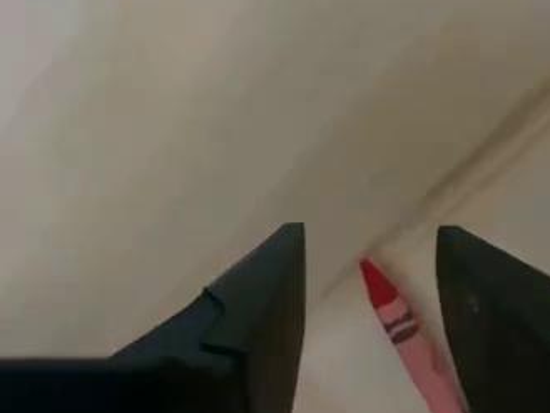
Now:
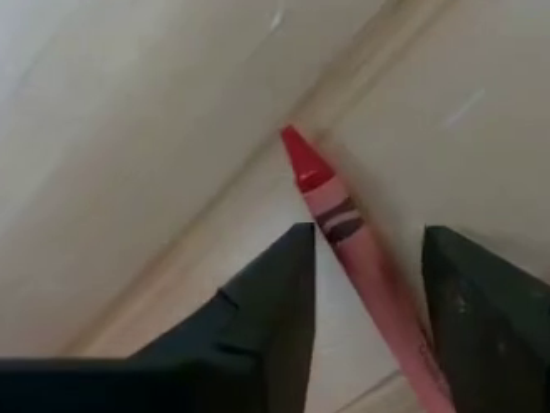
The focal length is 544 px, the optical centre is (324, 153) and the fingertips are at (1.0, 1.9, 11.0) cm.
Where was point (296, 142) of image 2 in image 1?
[371, 272]
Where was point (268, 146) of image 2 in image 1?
[348, 275]
